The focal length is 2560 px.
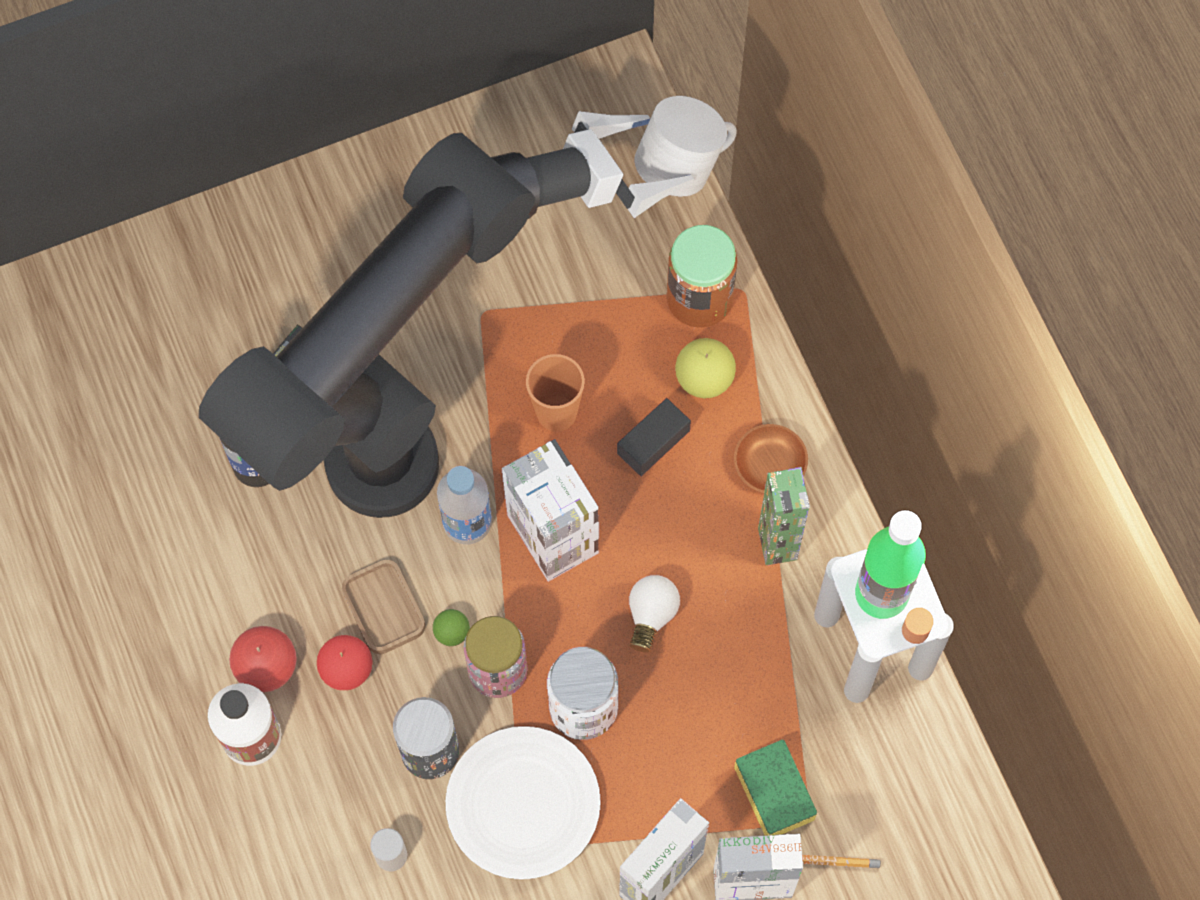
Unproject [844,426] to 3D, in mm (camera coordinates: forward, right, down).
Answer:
(3686, 352, -34)

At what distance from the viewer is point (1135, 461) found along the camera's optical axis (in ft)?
12.995

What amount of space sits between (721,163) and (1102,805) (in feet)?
4.652

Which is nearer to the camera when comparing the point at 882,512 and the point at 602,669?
the point at 602,669

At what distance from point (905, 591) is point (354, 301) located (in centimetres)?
65.6

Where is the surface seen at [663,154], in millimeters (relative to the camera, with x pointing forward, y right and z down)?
(3005, 75, -347)

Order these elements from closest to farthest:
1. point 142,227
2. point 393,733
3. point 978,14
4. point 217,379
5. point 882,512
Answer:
point 217,379
point 393,733
point 142,227
point 882,512
point 978,14

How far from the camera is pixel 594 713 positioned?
279.8 centimetres

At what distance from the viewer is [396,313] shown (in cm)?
273.1

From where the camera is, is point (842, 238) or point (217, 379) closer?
point (217, 379)

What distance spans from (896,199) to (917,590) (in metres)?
0.497

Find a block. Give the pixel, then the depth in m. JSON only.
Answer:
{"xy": [653, 437], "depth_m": 2.984}

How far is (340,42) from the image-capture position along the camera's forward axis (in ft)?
9.679

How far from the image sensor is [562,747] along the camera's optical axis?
2880 millimetres

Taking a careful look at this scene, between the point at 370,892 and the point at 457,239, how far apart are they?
28.77 inches

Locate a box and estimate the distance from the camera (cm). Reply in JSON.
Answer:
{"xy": [551, 509], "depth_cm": 282.0}

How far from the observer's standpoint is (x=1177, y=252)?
13.394 ft

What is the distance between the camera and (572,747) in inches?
113.26

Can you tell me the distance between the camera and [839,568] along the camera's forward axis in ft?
9.144
